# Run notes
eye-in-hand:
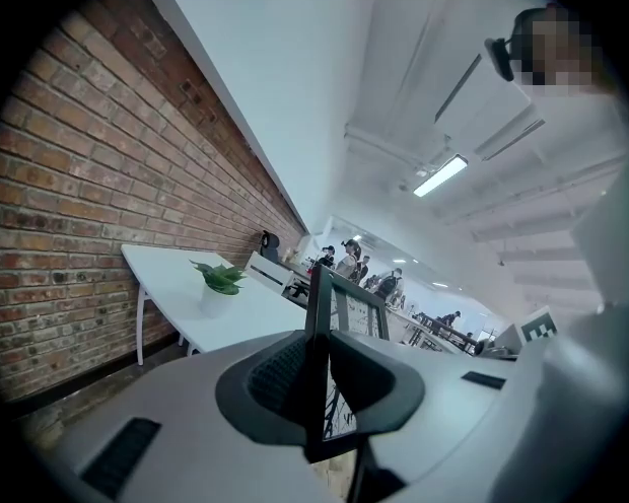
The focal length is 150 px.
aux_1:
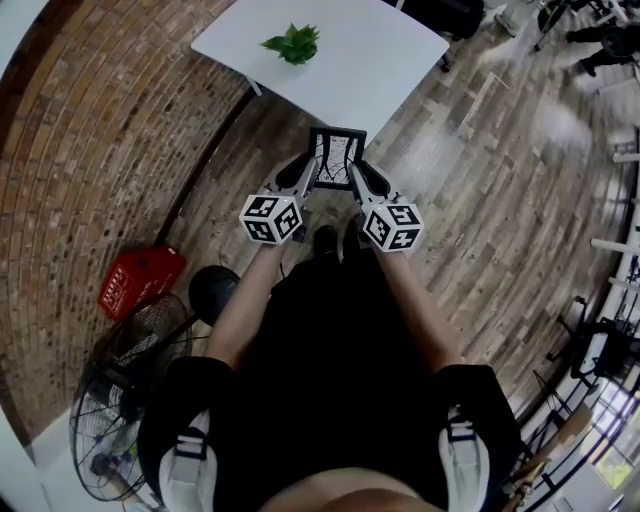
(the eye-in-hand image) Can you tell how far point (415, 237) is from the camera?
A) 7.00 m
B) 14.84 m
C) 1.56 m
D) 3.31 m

D)

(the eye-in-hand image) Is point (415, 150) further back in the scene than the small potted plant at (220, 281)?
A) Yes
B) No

A)

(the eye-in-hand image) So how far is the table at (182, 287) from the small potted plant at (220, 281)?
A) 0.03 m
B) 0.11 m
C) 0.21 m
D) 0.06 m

C)

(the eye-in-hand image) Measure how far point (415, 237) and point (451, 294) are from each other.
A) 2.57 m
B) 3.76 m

A)

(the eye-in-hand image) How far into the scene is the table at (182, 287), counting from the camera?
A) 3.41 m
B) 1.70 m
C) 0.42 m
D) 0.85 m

C)

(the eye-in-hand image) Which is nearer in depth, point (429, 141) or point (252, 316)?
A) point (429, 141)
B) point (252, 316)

B)

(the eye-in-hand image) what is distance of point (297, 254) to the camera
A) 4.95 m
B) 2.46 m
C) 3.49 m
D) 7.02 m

B)

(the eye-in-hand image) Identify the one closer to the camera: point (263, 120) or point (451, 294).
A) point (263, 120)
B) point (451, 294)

A)

